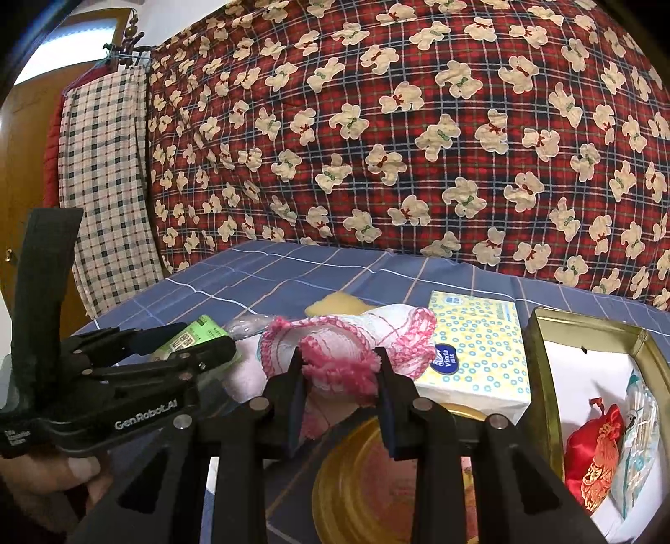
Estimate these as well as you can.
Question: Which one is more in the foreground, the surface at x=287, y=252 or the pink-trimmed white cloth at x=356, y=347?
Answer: the pink-trimmed white cloth at x=356, y=347

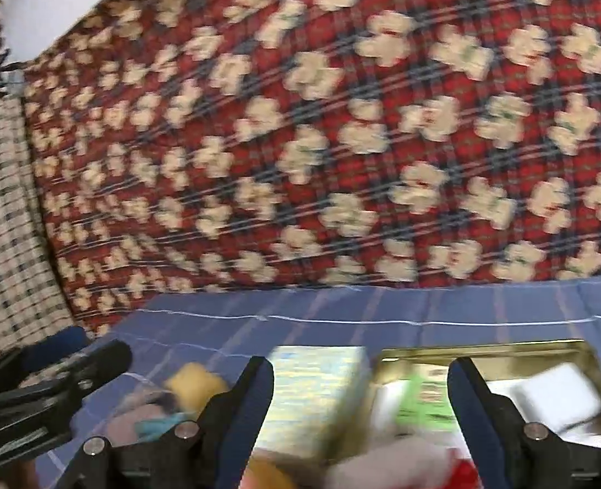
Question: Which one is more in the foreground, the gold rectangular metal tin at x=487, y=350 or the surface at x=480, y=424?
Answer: the surface at x=480, y=424

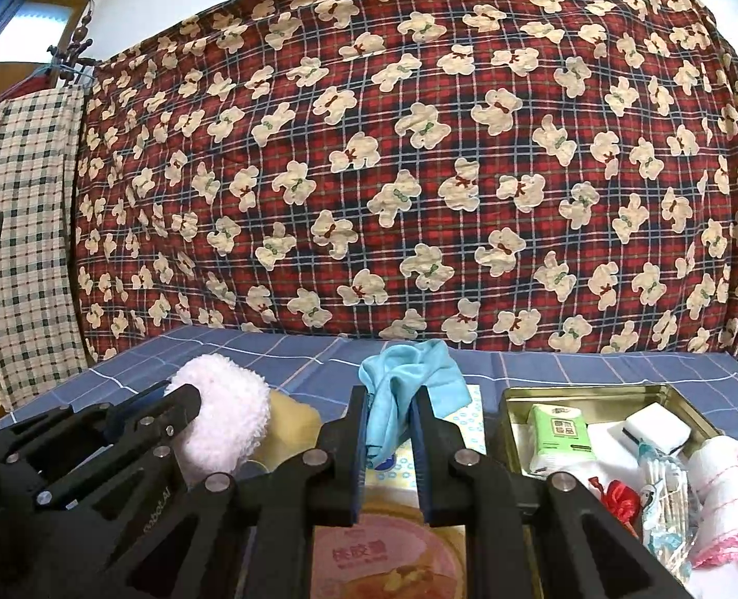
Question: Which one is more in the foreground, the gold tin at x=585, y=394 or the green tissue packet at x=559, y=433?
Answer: the green tissue packet

